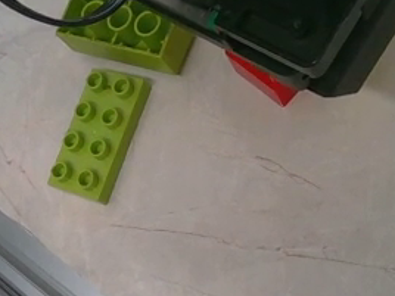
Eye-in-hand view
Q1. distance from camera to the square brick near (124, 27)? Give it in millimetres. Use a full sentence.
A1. The estimated depth of the square brick near (124, 27) from the camera is 282 millimetres.

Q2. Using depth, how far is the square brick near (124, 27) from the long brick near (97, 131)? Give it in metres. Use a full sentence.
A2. The long brick near (97, 131) lies at a distance from the square brick near (124, 27) of about 0.051 metres.

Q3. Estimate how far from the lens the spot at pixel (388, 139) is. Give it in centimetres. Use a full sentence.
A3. Along the camera's viewing axis, the spot at pixel (388, 139) is 24.5 centimetres out.

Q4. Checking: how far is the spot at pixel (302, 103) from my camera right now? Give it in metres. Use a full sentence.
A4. The distance between the lens and the spot at pixel (302, 103) is 0.263 metres.

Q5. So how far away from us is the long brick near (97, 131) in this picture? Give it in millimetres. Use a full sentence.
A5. The long brick near (97, 131) has a depth from the camera of 284 millimetres.

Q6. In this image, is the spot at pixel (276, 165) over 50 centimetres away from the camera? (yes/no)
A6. No.

